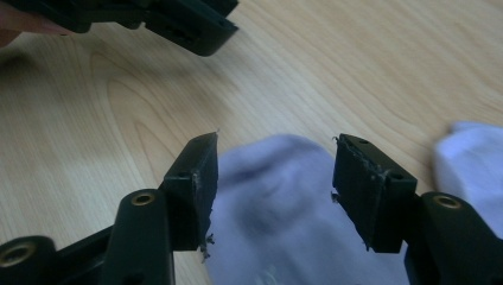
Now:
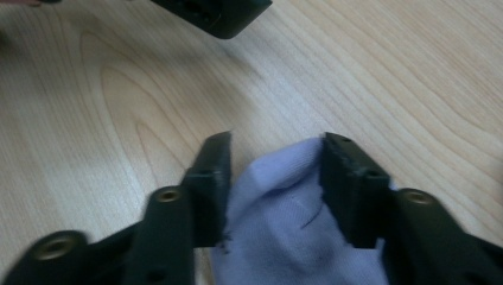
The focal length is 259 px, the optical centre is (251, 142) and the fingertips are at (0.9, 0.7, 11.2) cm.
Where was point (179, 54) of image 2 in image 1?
[170, 68]
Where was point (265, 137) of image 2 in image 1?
[237, 131]
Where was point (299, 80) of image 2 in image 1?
[266, 87]
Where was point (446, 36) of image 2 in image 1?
[383, 51]
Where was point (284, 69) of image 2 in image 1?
[254, 79]
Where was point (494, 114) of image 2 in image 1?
[417, 111]
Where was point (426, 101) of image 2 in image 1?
[365, 101]
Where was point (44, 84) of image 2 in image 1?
[61, 94]
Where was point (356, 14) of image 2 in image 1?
[312, 36]
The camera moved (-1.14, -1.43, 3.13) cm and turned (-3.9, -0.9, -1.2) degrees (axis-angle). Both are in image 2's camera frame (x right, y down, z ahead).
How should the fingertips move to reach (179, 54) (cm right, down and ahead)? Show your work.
Match in image 1: (170, 68)
Lens distortion: small
Corrected for the turn = (170, 68) rotated by (3.9, 0.9, 1.2) degrees = (174, 47)
Parallax in y = 47 - 54 = -7 px, too small to triangulate
Depth by eye ≈ 13.6 cm
Right of the camera = (x - centre x) × depth / focal length = (179 - 251) × 13.6 / 259 = -3.8 cm
Down from the camera = (y - centre y) × depth / focal length = (54 - 142) × 13.6 / 259 = -4.6 cm
From the fingertips = (right, down, depth) - fingertips = (-3.8, -4.6, 13.6) - (0.9, 0.7, 11.2) = (-4.7, -5.3, 2.4) cm
If I closed now, would that point be between the fingertips? no
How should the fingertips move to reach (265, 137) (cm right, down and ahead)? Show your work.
Match in image 1: (237, 131)
Lens distortion: small
Corrected for the turn = (237, 131) rotated by (3.9, 0.9, 1.2) degrees = (241, 113)
Parallax in x = 241 - 265 = -24 px
Pixels from centre = 241 - 251 = -10 px
Depth = (focal length × move right - pixels from centre × move ahead) / parallax = (259 × (-1.14) - (-10) × 3.13) / (-24) = (-295.26 - (-31.3)) / (-24) = -263.96 / (-24) = 11.0 cm
Right of the camera = (x - centre x) × depth / focal length = (265 - 251) × 11.0 / 259 = 0.6 cm
Down from the camera = (y - centre y) × depth / focal length = (137 - 142) × 11.0 / 259 = -0.2 cm
From the fingertips = (right, down, depth) - fingertips = (0.6, -0.2, 11.0) - (0.9, 0.7, 11.2) = (-0.3, -0.9, -0.2) cm
If I closed now, would that point be between the fingertips? yes
